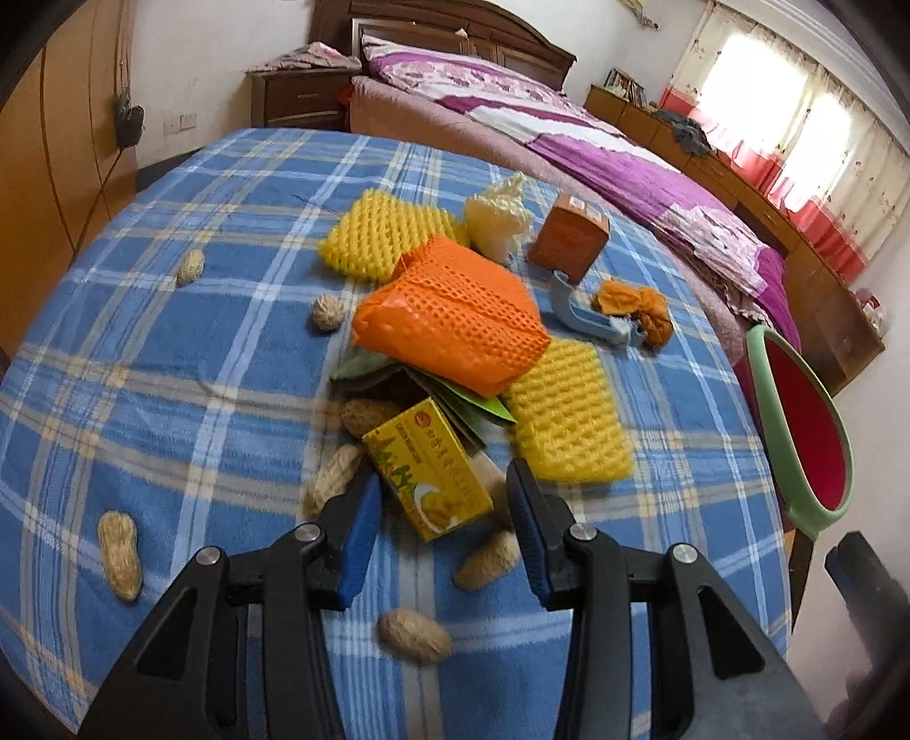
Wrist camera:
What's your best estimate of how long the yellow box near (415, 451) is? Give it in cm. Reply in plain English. Measured along its longest side, the yellow box near (415, 451) is about 4.1 cm.
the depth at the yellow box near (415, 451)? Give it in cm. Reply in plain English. The depth of the yellow box near (415, 451) is 10.9 cm.
